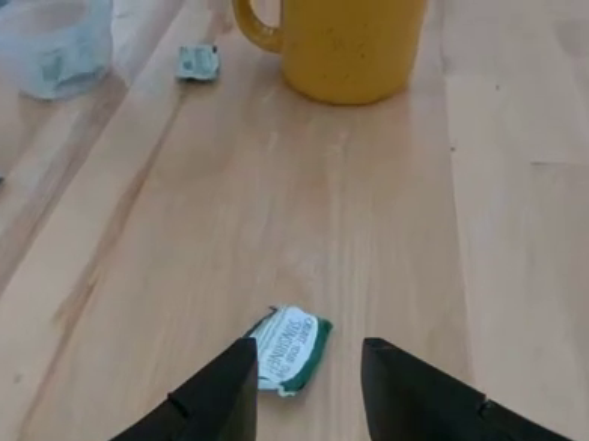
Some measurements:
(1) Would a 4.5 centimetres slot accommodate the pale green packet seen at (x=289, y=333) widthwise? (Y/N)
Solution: Y
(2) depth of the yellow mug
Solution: 30.9 centimetres
